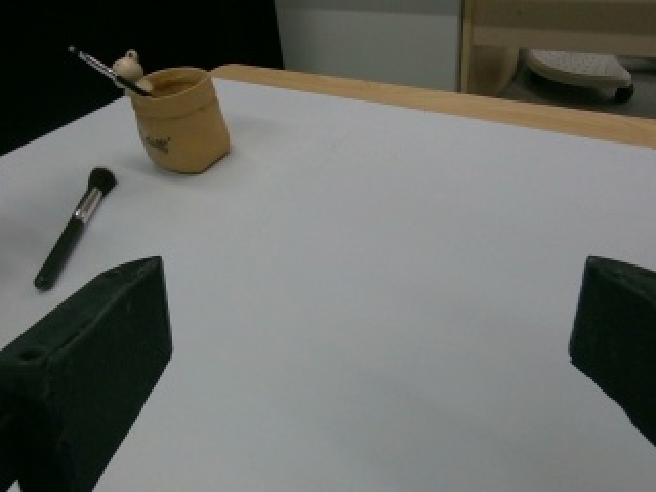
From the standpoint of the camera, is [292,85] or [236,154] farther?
[292,85]

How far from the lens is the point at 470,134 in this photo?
0.414 meters

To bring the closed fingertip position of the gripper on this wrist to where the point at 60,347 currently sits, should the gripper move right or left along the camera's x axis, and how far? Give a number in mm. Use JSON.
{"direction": "left", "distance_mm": 46}

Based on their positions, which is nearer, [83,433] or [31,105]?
[83,433]

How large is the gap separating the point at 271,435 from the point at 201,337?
0.081 metres

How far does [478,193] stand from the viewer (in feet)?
1.128

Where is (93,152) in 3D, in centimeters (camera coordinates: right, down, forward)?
(-25.7, -10.2, 48.5)

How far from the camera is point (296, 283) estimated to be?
29.4 centimetres

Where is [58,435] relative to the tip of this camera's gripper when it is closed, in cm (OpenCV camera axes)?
(-4.6, 1.7, -5.3)

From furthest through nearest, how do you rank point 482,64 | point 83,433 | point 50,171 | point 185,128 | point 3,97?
point 482,64 > point 3,97 > point 50,171 > point 185,128 > point 83,433

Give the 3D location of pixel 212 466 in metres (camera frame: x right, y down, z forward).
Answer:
(-0.055, 0.104, 0.209)

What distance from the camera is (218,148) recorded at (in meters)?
0.422

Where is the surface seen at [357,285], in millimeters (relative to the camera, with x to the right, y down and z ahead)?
(19, 26, 286)

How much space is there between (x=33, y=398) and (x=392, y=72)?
1684mm

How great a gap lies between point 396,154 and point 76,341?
1.195ft

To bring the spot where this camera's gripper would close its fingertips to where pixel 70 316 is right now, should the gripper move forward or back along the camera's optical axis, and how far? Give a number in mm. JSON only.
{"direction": "back", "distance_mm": 44}

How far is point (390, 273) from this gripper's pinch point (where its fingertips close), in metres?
0.181

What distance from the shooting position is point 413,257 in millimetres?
299

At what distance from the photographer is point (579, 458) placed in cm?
19.2

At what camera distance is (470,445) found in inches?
7.94

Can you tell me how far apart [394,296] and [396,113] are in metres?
0.256

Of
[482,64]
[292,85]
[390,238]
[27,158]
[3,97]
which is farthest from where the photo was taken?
[482,64]

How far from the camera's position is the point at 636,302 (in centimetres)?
7.8

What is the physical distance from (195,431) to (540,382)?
174 millimetres

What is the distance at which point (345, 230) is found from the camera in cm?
33.0

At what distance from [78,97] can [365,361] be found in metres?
1.242

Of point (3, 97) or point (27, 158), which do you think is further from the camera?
point (3, 97)
